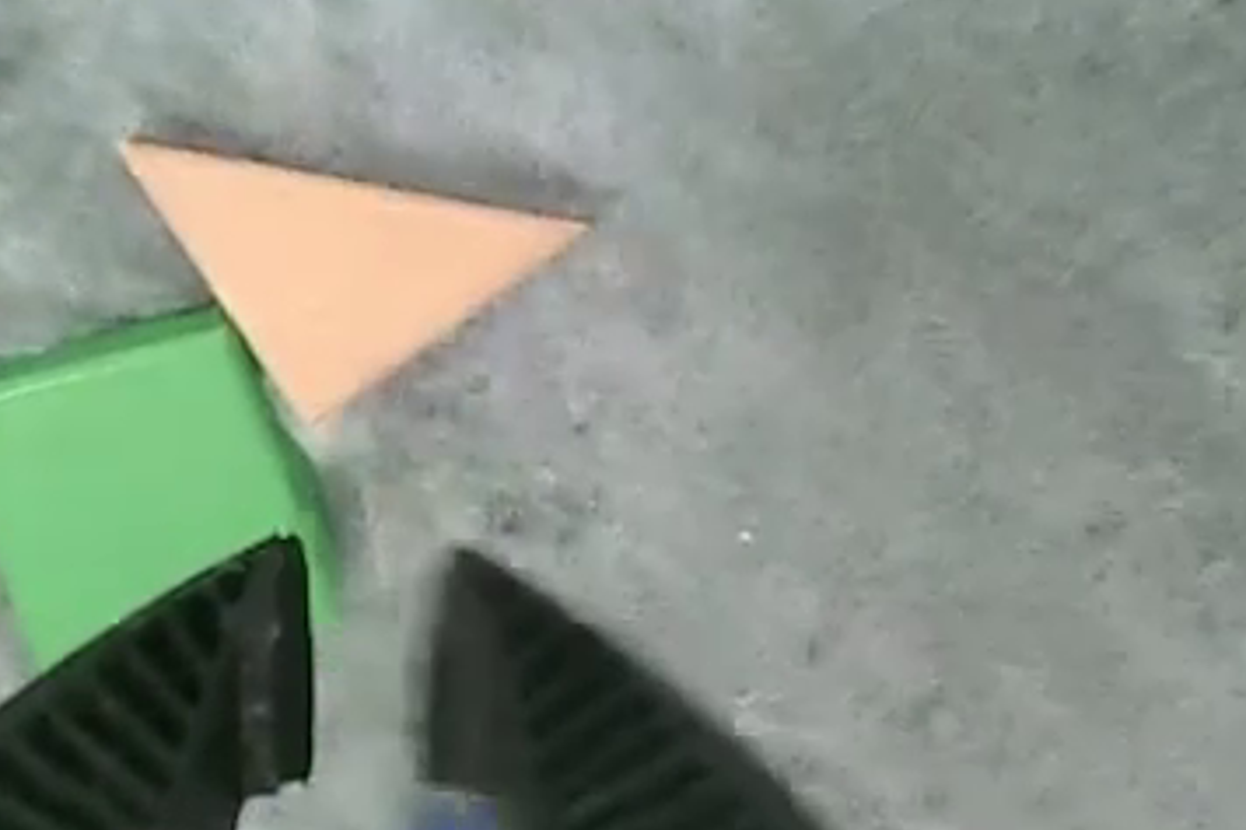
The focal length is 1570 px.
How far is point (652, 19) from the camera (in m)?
0.16
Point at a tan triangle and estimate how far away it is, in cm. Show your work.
Position in the image: (341, 264)
Edges: (310, 423), (355, 178)
Size in the image = √((355 − 310)² + (423 − 178)²) = 249 px
Actual size ≈ 2.7 cm
Depth = focal length × actual size ÷ size in the image = 1570 × 2.7 ÷ 249 = 17.0 cm
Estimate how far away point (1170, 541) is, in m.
0.18
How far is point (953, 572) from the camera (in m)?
0.18
